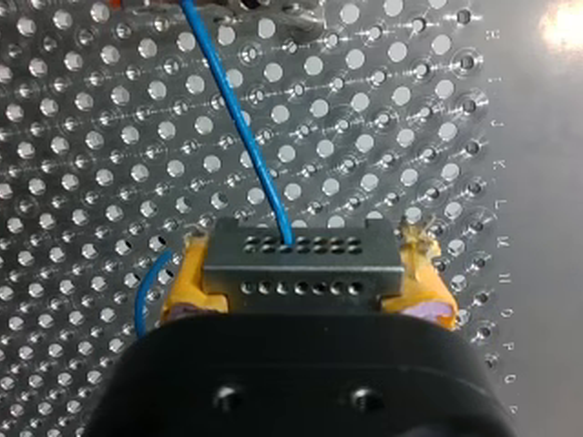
### What's the distance from my viewpoint to pixel (388,60) in meters?
0.262

### Order pixel (15,392) and pixel (487,31) by distance to the camera: which is closest?
pixel (487,31)

### Work out which of pixel (164,175) and pixel (501,62) is closer to the camera.
pixel (501,62)

### how far away is pixel (250,106) from pixel (15,392)
Answer in meters.
0.241

### Can you tell if pixel (294,108) is more than 0.5 metres away from the camera? Write 1 for yes and 0 for no.
0

### I want to know how far pixel (501,62) is from pixel (294,108). Answer in meters.
0.100

